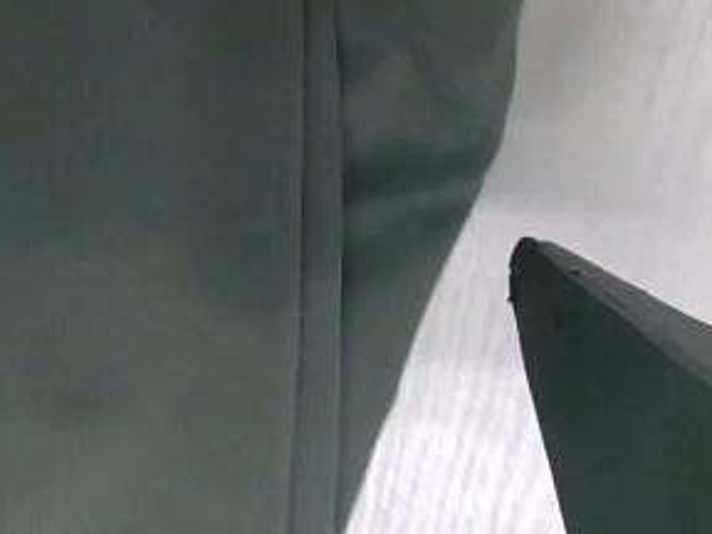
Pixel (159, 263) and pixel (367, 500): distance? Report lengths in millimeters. 76
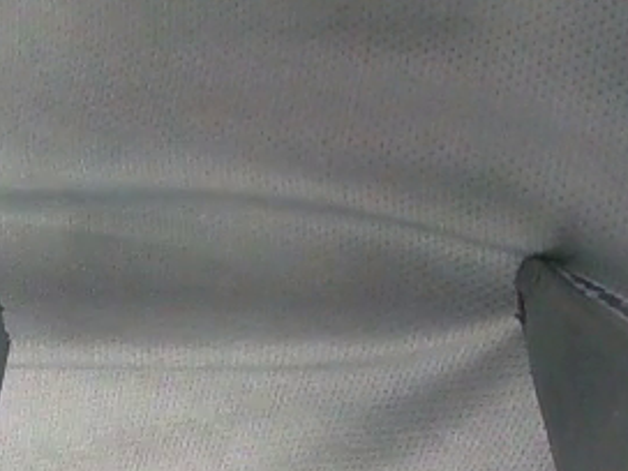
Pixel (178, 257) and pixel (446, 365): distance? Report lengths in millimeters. 53
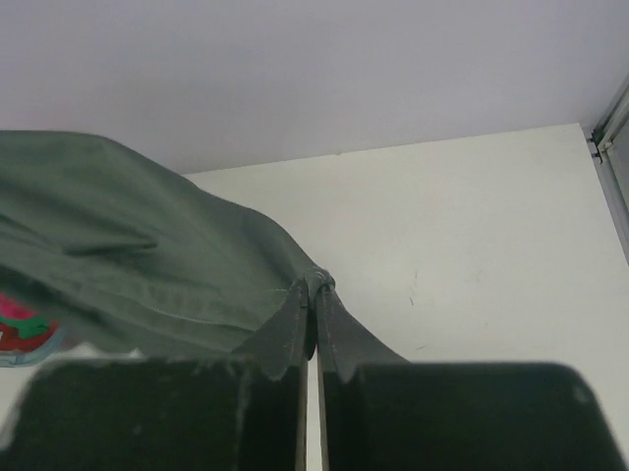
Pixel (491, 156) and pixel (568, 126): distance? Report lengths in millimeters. 132
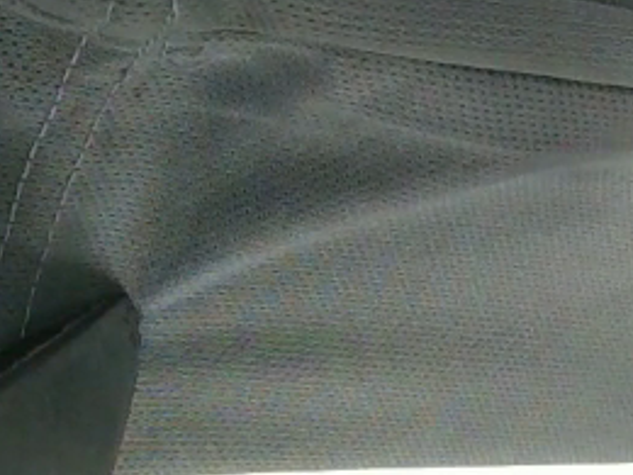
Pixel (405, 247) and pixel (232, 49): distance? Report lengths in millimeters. 49
